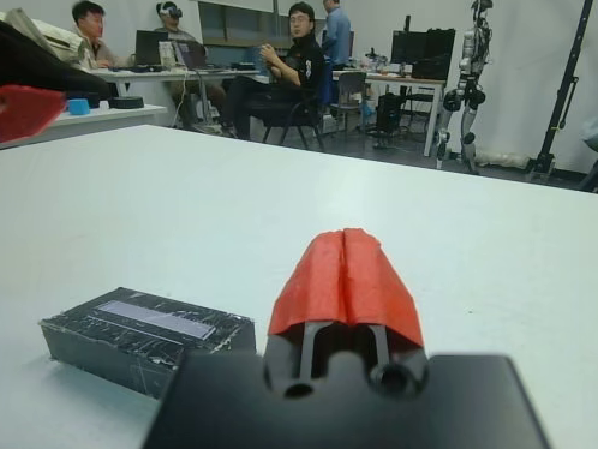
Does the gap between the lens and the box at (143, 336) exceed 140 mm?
Yes
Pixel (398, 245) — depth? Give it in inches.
Approximately 15.3 in
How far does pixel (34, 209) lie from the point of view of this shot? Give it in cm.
Approximately 47.7 cm
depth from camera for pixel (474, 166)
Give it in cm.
Approximately 288.9 cm
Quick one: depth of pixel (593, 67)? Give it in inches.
Approximately 97.7 in
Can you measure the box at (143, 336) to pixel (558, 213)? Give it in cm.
Approximately 56.5 cm
